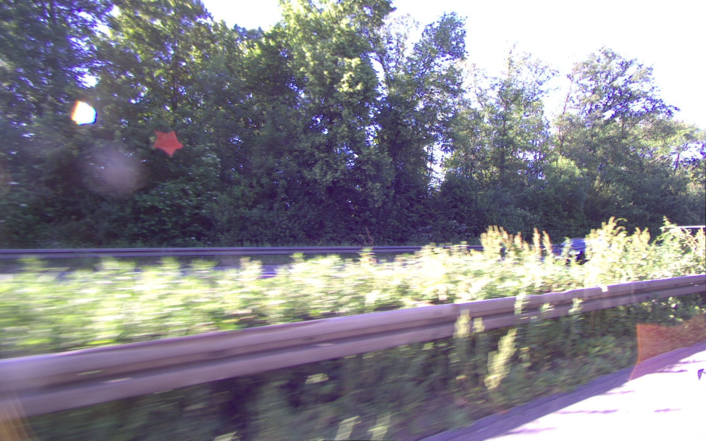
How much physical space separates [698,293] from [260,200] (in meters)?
17.8

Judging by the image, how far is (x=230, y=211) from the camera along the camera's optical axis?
61.0 feet

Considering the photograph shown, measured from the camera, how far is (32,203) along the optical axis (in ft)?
49.8

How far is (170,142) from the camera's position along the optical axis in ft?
57.1

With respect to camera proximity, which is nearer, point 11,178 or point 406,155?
point 11,178

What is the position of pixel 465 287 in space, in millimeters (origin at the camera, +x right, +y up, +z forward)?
(1131, -640, 3717)

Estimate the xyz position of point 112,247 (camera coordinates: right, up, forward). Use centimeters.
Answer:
(-917, -87, 1366)

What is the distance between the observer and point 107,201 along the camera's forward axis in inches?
626

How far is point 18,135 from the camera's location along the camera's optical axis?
15.1m

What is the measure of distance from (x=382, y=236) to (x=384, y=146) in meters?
5.83

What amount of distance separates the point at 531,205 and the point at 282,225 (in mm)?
23033

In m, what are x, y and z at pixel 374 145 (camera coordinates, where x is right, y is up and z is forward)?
(1.17, 4.66, 22.65)

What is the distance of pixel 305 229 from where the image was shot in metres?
20.9

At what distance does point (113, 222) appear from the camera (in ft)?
53.0

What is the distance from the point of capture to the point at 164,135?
17.4m

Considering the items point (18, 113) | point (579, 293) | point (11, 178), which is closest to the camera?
point (579, 293)

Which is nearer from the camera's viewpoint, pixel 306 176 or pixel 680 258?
pixel 680 258

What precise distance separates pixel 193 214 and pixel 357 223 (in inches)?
368

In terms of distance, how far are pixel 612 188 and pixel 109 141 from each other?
43.9 meters

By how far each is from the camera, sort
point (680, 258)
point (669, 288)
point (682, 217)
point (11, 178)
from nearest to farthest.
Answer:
point (669, 288) → point (680, 258) → point (11, 178) → point (682, 217)

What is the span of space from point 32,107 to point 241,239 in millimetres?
11512

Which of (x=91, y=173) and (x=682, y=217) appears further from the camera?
(x=682, y=217)

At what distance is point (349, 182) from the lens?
73.9 ft
